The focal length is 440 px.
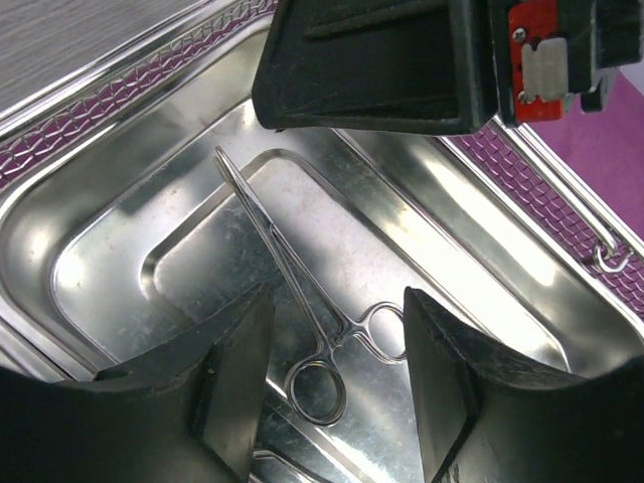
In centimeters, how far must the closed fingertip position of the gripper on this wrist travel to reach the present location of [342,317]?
5.0

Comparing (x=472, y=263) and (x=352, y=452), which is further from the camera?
(x=472, y=263)

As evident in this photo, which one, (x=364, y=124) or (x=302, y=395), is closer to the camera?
(x=364, y=124)

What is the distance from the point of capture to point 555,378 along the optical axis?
0.068 m

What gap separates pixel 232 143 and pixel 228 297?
72mm

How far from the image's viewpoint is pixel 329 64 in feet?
0.362

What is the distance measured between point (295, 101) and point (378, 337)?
11.8cm

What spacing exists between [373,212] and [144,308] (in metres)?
0.112

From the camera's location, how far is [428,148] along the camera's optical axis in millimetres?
203

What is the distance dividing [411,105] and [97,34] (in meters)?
0.178

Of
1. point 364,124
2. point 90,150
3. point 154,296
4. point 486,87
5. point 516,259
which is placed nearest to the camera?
point 486,87

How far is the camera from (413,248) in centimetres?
21.8

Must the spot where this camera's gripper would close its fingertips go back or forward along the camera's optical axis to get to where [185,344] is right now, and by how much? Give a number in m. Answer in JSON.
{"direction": "back", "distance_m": 0.056}

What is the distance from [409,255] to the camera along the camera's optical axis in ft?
0.708

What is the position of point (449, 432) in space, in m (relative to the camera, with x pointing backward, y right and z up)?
(-0.084, 0.025, -0.037)

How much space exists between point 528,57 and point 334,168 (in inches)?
5.81

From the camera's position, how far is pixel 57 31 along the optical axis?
20.2cm

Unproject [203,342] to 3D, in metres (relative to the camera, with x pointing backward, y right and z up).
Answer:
(-0.095, -0.025, -0.022)

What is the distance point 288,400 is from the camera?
179mm

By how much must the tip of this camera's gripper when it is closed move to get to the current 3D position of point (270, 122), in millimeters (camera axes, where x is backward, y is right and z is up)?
(18, -21, 55)

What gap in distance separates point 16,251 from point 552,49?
0.156m

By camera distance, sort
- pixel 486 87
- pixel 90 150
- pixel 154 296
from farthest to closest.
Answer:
pixel 154 296
pixel 90 150
pixel 486 87

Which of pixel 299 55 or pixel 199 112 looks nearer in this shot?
pixel 299 55

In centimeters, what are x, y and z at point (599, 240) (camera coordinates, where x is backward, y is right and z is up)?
(-18.8, 12.5, 0.0)

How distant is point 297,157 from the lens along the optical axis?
0.212 metres

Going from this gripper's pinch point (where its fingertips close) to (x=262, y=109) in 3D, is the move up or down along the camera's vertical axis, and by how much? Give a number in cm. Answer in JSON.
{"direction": "up", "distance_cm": 5.9}

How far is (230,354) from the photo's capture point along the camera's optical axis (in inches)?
3.66
